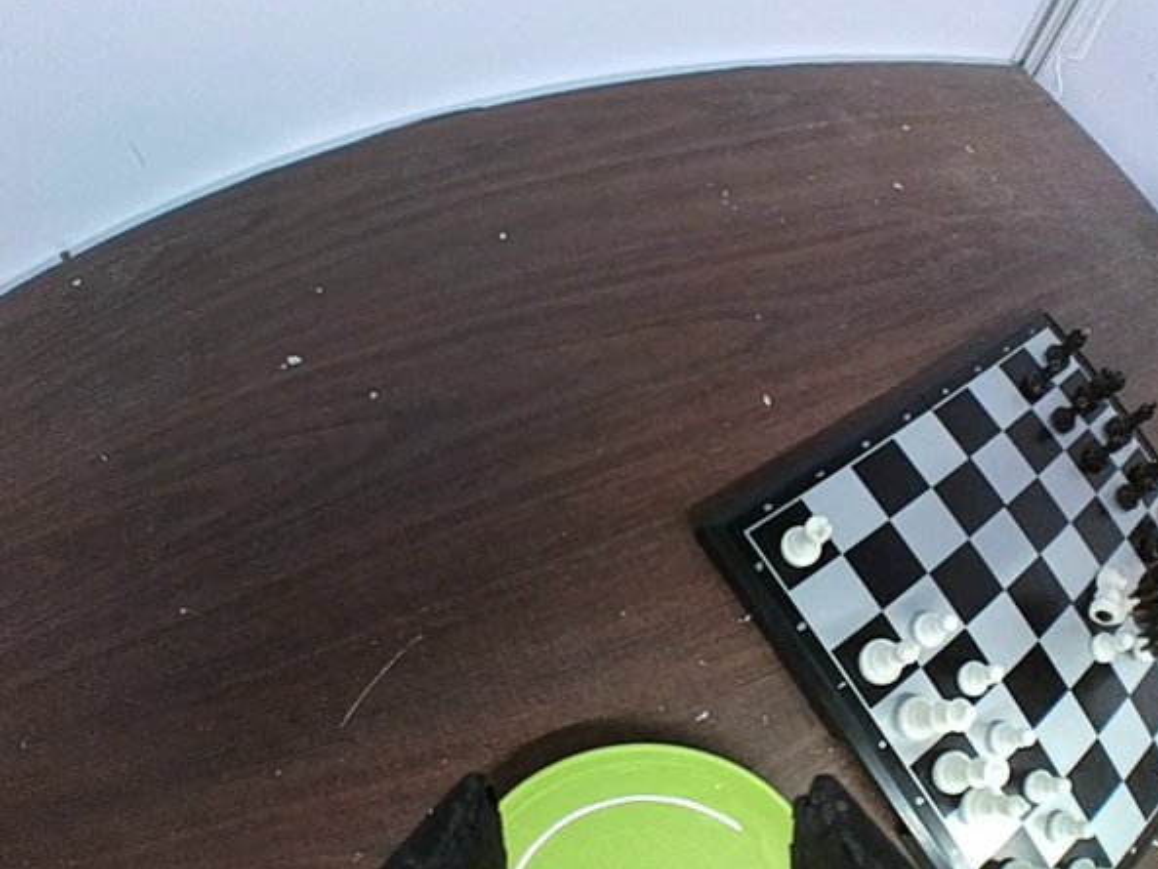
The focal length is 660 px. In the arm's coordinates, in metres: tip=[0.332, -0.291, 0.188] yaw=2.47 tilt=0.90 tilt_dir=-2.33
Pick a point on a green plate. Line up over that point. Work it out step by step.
Green plate: at (621, 830)
Spot straight below the gripper: (603, 787)
Offset right in the picture ≈ 0.008 m
Offset up in the picture ≈ -0.018 m
Picture right, in the arm's axes = (cos(yaw), sin(yaw)) = (cos(2.47), sin(2.47)) = (-0.783, 0.622)
Picture up, in the arm's axes = (-sin(yaw), cos(yaw)) = (-0.622, -0.783)
Move = offset right × picture right + offset up × picture up = 0.008 × (-0.783, 0.622) + (-0.018) × (-0.622, -0.783) = (0.005, 0.019) m
New position = tip + move = (0.332, -0.291) + (0.005, 0.019) = (0.337, -0.272) m
Length of the move = √(0.005² + 0.019²) = 0.01965 m
Lined up before the move (within 0.02 m)? 0.01965 < 0.02, so yes
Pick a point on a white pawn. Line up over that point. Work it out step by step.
White pawn: at (922, 717)
Spot straight below the gripper: (603, 787)
Offset right in the picture ≈ 0.131 m
Offset up in the picture ≈ 0.023 m
Picture right, in the arm's axes = (cos(yaw), sin(yaw)) = (cos(2.47), sin(2.47)) = (-0.783, 0.622)
Picture up, in the arm's axes = (-sin(yaw), cos(yaw)) = (-0.622, -0.783)
Move = offset right × picture right + offset up × picture up = 0.131 × (-0.783, 0.622) + 0.023 × (-0.622, -0.783) = (-0.117, 0.063) m
New position = tip + move = (0.332, -0.291) + (-0.117, 0.063) = (0.215, -0.228) m
Length of the move = √((-0.117)² + 0.063²) = 0.133 m
Lined up before the move (within 0.02 m)? 0.133 ≥ 0.02, so no
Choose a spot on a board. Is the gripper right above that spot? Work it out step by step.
Board: at (965, 512)
Spot straight below the gripper: (603, 787)
Offset right in the picture ≈ 0.174 m
Offset up in the picture ≈ 0.122 m
Picture right, in the arm's axes = (cos(yaw), sin(yaw)) = (cos(2.47), sin(2.47)) = (-0.783, 0.622)
Picture up, in the arm's axes = (-sin(yaw), cos(yaw)) = (-0.622, -0.783)
Move = offset right × picture right + offset up × picture up = 0.174 × (-0.783, 0.622) + 0.122 × (-0.622, -0.783) = (-0.212, 0.013) m
New position = tip + move = (0.332, -0.291) + (-0.212, 0.013) = (0.120, -0.278) m
Length of the move = √((-0.212)² + 0.013²) = 0.212 m
Lined up (within 0.02 m)? 0.212 ≥ 0.02, so no
